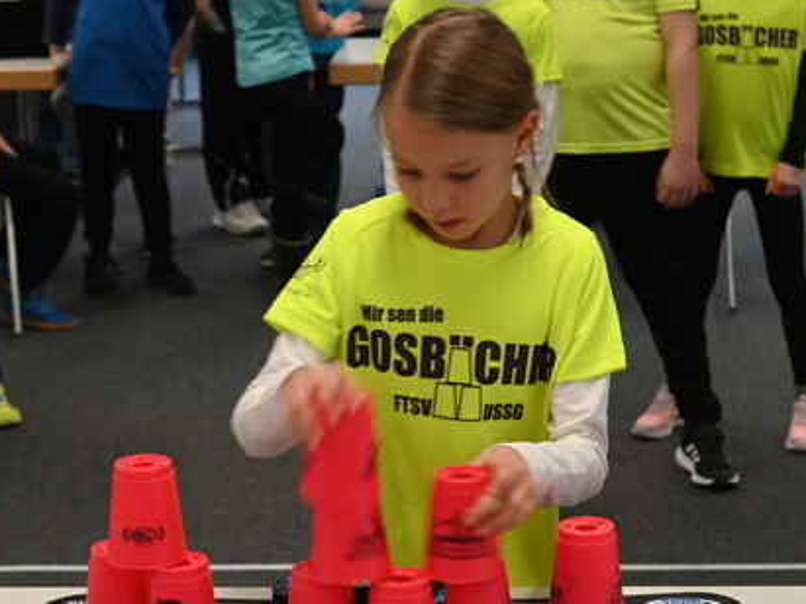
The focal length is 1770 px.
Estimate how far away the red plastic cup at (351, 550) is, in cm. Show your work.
Opposite edges: (357, 509), (357, 586)
Physical size ≈ 5.8 cm
Size in pixels = 586 - 509 = 77 px
Depth = focal length × physical size / size in pixels = 1770 × 5.8 / 77 = 133.3 cm
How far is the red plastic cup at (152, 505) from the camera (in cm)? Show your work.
Opposite edges: (147, 453), (147, 571)
Physical size ≈ 9.6 cm
Size in pixels = 571 - 453 = 118 px
Depth = focal length × physical size / size in pixels = 1770 × 9.6 / 118 = 144.0 cm
